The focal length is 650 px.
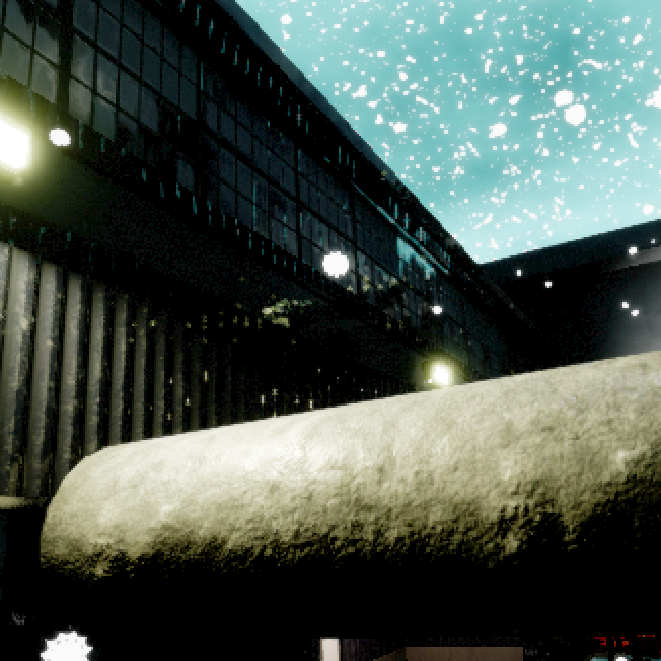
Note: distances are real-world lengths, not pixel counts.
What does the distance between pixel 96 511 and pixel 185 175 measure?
285cm

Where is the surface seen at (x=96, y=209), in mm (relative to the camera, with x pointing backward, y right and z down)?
(-4127, -1405, -725)

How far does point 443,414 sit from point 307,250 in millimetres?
4273

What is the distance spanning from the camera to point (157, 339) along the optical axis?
4329mm

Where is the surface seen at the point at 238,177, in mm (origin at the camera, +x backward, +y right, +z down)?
(-5811, -780, -1323)

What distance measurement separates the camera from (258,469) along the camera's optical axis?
9.32ft

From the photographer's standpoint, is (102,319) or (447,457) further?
(102,319)

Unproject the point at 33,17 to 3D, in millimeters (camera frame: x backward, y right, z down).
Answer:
(-4230, -1794, -1906)

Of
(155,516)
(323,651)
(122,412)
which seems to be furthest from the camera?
(323,651)

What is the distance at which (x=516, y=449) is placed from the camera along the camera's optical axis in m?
2.26

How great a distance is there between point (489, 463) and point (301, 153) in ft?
17.3

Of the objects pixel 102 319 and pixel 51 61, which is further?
pixel 51 61

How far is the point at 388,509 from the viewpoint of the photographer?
2426 millimetres

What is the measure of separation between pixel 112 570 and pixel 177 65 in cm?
397

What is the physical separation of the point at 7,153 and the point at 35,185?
0.35 meters

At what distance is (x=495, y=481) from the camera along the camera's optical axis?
2249 millimetres

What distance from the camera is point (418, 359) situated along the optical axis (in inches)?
326

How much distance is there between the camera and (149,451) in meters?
3.39

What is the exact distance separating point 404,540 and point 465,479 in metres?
0.33

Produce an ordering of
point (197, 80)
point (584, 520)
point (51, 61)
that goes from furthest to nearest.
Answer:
point (197, 80), point (51, 61), point (584, 520)

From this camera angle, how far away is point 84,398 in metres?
3.75

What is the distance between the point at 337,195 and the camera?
7496mm
